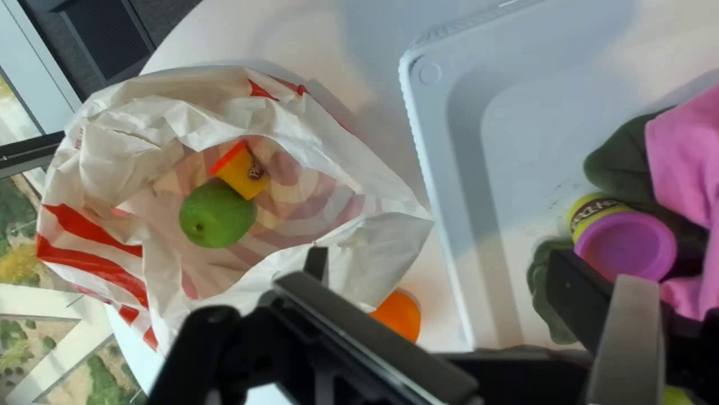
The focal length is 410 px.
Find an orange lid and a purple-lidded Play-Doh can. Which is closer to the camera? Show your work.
Orange lid: pixel (228, 158), depth ≈ 46.7 cm
Purple-lidded Play-Doh can: pixel (626, 247), depth ≈ 24.0 cm
Compare the depths: 24.0 < 46.7
Closer: purple-lidded Play-Doh can
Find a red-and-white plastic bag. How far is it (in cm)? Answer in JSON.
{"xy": [106, 163], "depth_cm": 39.3}
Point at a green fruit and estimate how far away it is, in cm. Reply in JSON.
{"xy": [218, 216], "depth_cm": 47.3}
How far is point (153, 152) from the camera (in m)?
0.412
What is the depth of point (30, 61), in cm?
137.0
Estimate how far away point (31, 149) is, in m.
1.265
